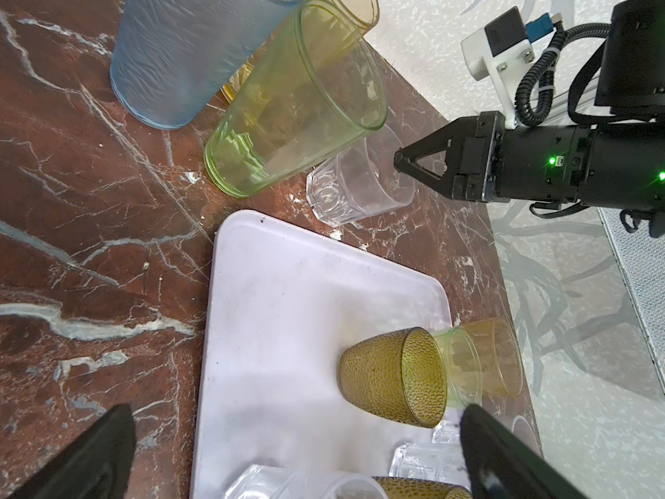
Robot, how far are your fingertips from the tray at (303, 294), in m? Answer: 0.216
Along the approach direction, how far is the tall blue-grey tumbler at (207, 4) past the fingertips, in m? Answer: 0.132
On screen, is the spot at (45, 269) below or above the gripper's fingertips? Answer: above
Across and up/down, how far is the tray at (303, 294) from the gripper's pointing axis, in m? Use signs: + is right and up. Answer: (0.004, -0.096)
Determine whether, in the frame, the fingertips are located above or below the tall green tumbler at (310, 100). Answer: below
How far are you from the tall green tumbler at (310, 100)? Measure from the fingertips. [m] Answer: 0.152
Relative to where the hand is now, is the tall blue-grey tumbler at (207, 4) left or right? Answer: left
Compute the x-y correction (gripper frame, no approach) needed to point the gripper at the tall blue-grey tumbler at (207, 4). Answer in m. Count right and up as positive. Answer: (-0.046, 0.114)
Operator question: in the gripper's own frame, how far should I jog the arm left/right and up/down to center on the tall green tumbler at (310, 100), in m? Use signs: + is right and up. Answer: (0.006, 0.071)
